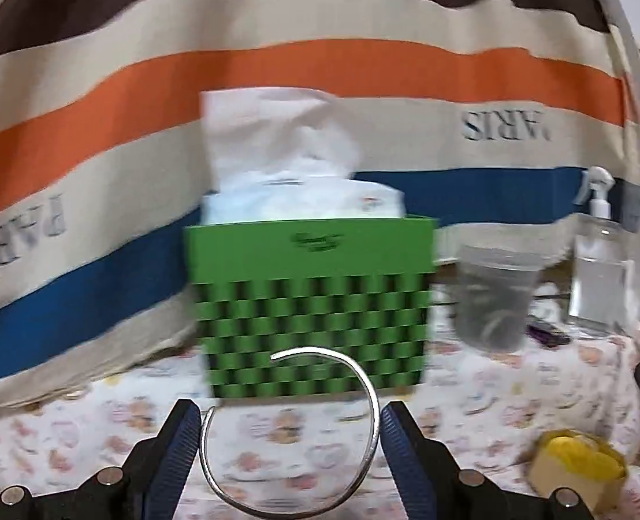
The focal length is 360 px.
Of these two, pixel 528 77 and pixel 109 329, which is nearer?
pixel 109 329

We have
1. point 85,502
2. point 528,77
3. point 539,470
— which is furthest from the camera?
point 528,77

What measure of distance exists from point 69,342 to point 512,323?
0.409 meters

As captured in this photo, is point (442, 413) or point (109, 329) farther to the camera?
point (442, 413)

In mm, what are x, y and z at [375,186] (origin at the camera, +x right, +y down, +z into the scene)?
(44, -59, 279)

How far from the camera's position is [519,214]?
0.361 m

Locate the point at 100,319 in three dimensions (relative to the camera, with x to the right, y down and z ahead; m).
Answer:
(-0.180, 0.044, 0.249)

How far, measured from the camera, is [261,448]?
27.5cm

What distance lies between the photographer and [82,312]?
23.7cm

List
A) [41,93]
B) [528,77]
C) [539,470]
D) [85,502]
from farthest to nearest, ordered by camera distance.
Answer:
[528,77]
[539,470]
[41,93]
[85,502]

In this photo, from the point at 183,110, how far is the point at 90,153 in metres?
0.081

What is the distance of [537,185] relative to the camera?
0.344 metres

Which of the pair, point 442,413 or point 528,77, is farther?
point 528,77

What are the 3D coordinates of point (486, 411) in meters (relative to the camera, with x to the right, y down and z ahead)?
(0.170, 0.144, 0.304)

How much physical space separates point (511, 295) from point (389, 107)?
21.6cm

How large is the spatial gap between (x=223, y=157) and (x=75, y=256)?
147 mm

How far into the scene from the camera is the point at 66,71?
20.3 cm

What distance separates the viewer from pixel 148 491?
0.198 ft

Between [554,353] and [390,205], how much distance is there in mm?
239

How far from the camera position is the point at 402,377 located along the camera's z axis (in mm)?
263

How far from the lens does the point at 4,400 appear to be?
0.714 ft

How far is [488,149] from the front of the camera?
35.9 cm

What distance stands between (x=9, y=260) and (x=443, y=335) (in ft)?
1.398
